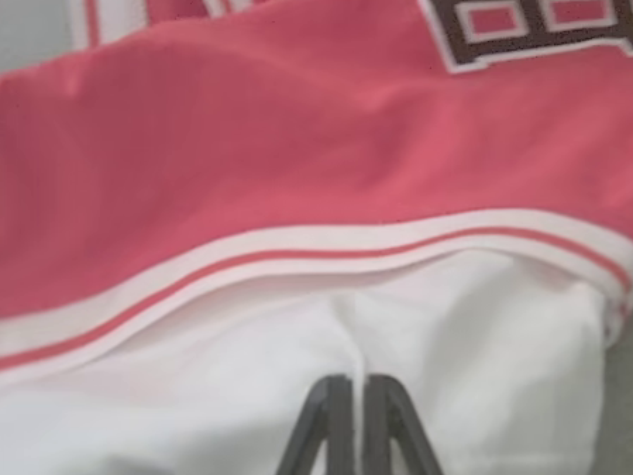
The z-distance from the camera to point column 316, row 105 is 17 cm.
From the lens, point column 544, row 250 is about 14 cm away.
The camera sees point column 419, row 302 at a depth of 13 cm.
The segment joining point column 174, row 271 and point column 419, row 302 has a length of 6 cm.
Relative to the camera, point column 174, row 271 sits at a depth of 16 cm.
Weighing point column 492, row 247 against point column 523, row 446 for camera distance, the nearer is point column 523, row 446.
